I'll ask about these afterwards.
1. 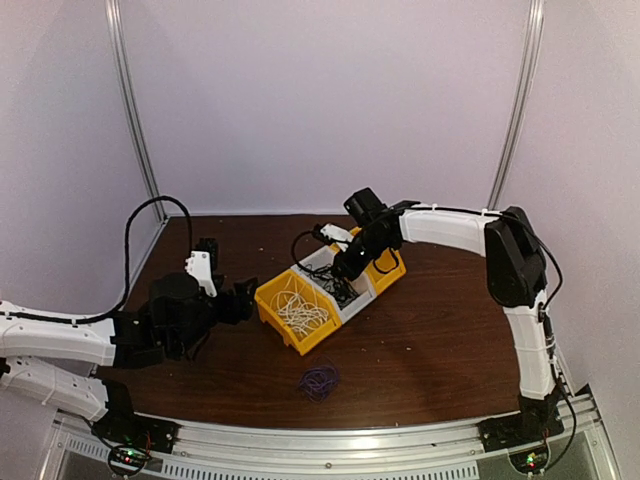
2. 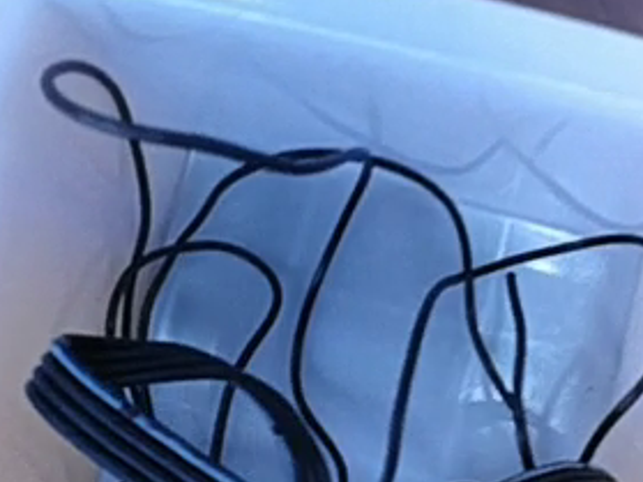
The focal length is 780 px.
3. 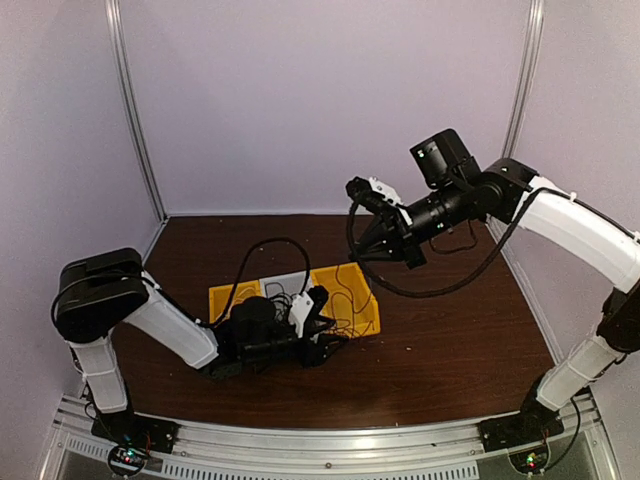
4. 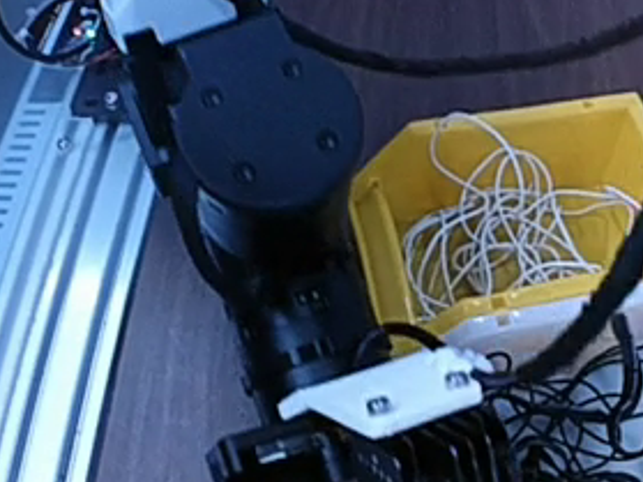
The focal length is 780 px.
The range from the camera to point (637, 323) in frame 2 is 0.150 m.
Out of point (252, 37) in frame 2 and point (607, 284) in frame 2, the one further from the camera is point (607, 284) in frame 2.
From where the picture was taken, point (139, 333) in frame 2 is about 0.161 m away.
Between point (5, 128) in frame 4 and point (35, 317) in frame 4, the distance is 0.164 m.
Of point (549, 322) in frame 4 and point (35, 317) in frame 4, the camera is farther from point (35, 317) in frame 4.
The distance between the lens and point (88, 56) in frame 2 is 0.105 m.
